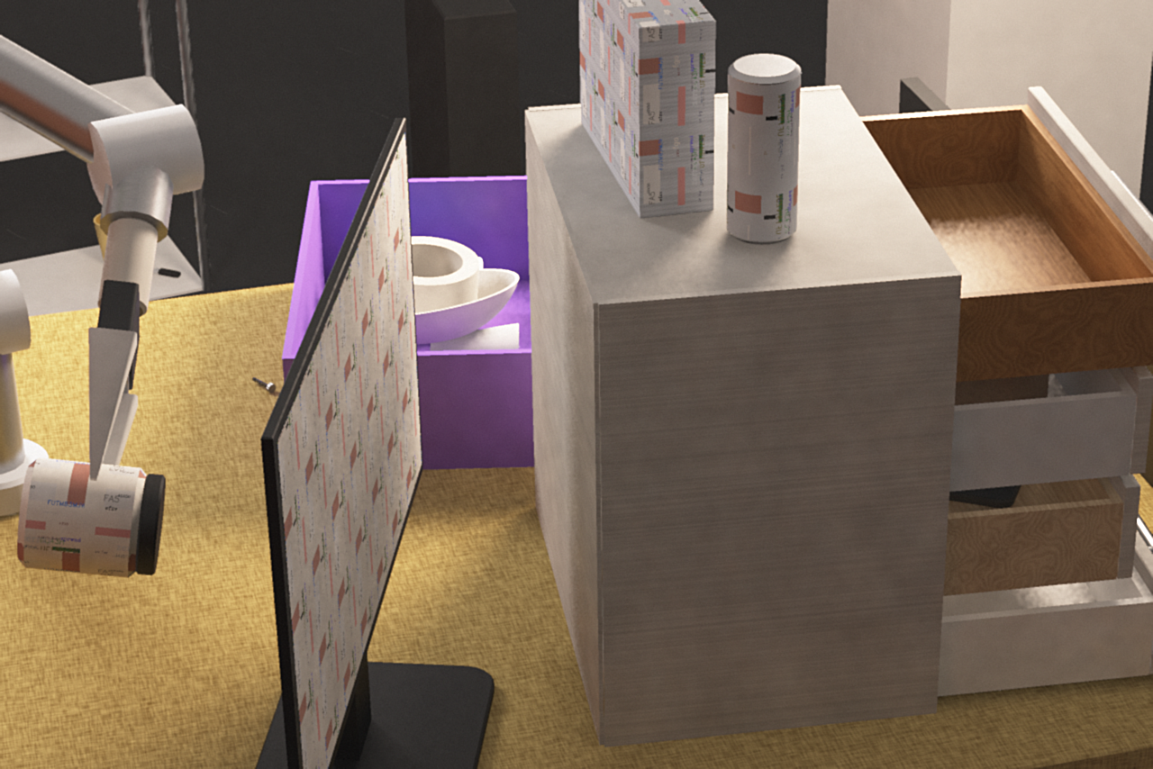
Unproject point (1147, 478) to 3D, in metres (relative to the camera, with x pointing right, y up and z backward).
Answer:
(0.522, -0.086, -2.415)

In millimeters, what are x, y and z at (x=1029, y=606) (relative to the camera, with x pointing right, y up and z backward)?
(380, -186, -2218)

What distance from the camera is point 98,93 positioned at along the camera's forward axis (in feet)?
7.362

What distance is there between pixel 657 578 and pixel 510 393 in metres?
0.458

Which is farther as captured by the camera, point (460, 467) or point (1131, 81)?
point (1131, 81)

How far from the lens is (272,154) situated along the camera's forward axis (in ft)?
17.122

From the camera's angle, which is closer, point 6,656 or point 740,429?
point 740,429

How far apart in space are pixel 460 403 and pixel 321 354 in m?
0.649

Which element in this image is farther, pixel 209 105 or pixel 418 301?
pixel 209 105

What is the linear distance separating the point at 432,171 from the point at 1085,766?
2.930m

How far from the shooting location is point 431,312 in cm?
247.9

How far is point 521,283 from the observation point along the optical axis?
9.182 ft

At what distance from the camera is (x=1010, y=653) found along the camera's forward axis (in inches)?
82.73

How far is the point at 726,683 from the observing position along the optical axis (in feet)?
6.751

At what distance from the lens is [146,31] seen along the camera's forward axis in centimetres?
469.5

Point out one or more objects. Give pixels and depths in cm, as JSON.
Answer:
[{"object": "jar", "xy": [90, 519], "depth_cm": 203.7}, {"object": "box", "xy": [651, 99], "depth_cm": 197.2}]

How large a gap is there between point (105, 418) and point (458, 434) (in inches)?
18.19

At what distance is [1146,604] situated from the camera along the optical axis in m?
2.099
